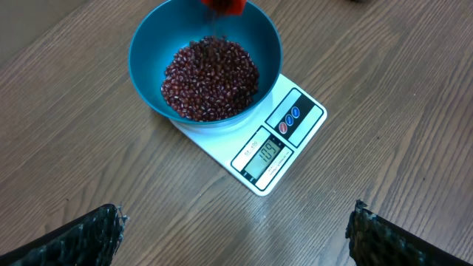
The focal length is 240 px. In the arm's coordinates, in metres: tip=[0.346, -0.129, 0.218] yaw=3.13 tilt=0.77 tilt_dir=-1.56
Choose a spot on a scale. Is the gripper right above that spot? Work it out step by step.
Scale: at (277, 151)
Going straight down, the gripper lands at: (240, 213)
Offset right in the picture ≈ 0.048 m
Offset up in the picture ≈ 0.079 m
Picture right, in the arm's axes = (cos(yaw), sin(yaw)) = (cos(3.13), sin(3.13)) = (-1.000, 0.012)
Picture up, in the arm's axes = (-sin(yaw), cos(yaw)) = (-0.012, -1.000)
Move = offset right * picture right + offset up * picture up = 0.048 * (-1.000, 0.012) + 0.079 * (-0.012, -1.000) = (-0.049, -0.078) m
Target = tip + move = (0.346, -0.129) + (-0.049, -0.078) = (0.297, -0.207) m
Length of the move = sqrt((-0.049)^2 + (-0.078)^2) = 0.092 m
Lined up (within 0.02 m)? 0.092 >= 0.02, so no
